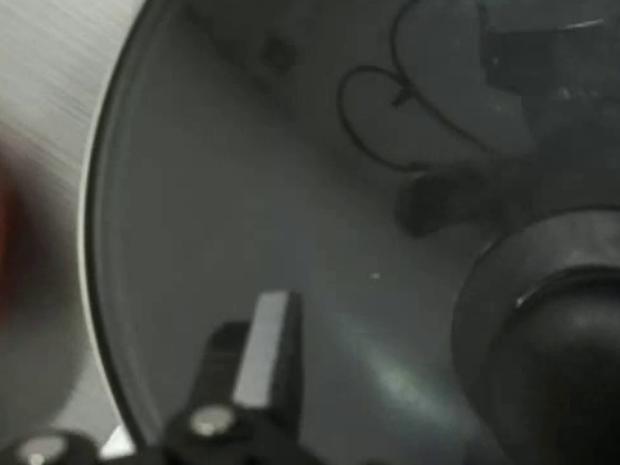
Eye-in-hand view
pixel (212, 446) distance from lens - 4 inches
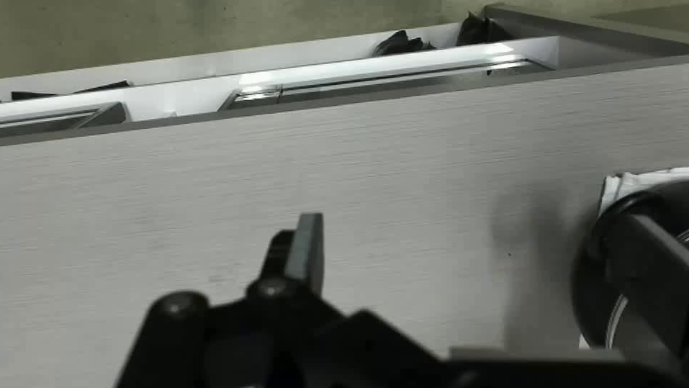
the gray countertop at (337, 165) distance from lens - 22 inches
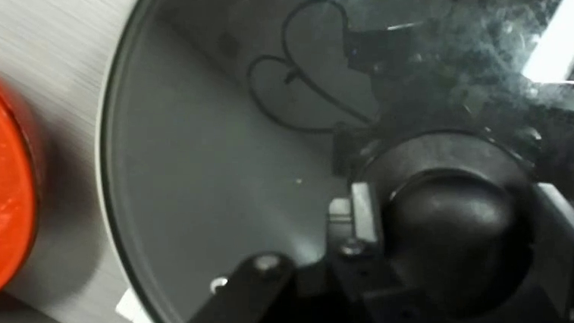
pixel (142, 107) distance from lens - 8 inches
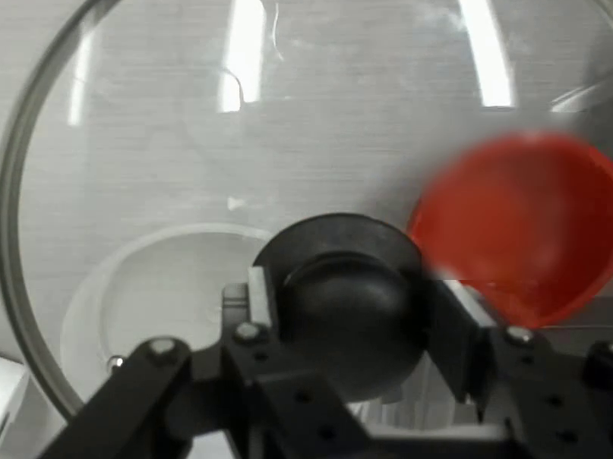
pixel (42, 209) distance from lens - 18 inches
